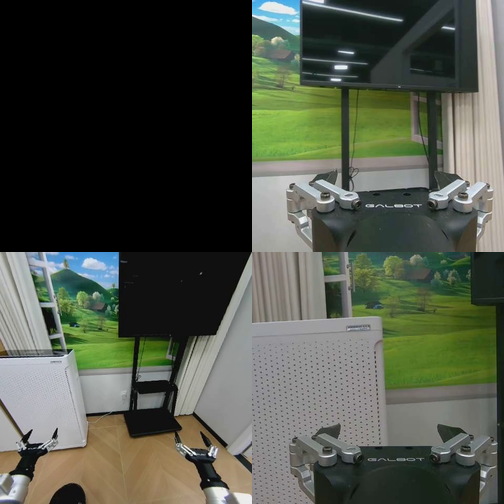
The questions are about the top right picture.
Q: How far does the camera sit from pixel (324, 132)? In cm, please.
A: about 120.2 cm
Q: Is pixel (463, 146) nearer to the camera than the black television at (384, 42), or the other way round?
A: the black television at (384, 42)
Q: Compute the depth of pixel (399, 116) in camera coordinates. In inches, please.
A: about 51.2 in
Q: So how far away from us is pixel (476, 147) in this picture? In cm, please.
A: about 124.1 cm
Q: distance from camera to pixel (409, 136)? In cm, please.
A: about 130.5 cm
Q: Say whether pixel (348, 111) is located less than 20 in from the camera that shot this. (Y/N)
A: N
